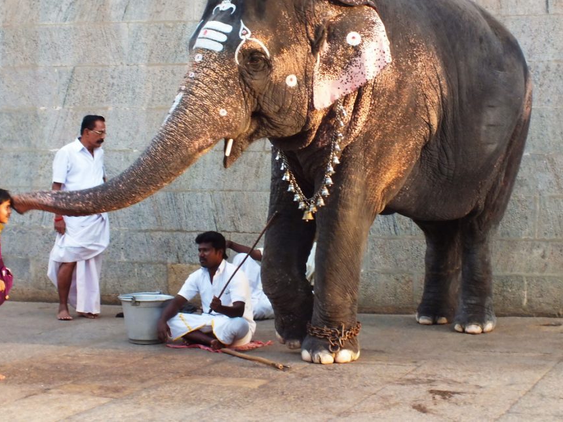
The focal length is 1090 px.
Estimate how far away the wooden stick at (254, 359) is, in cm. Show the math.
Edges: (221, 348), (289, 369)
Actual size ≈ 40.3 cm
Apparent size = √((289 − 221)² + (369 − 348)²) = 71 px
Distance = focal length × actual size ÷ apparent size = 1090 × 40.3 ÷ 71 = 618.7 cm
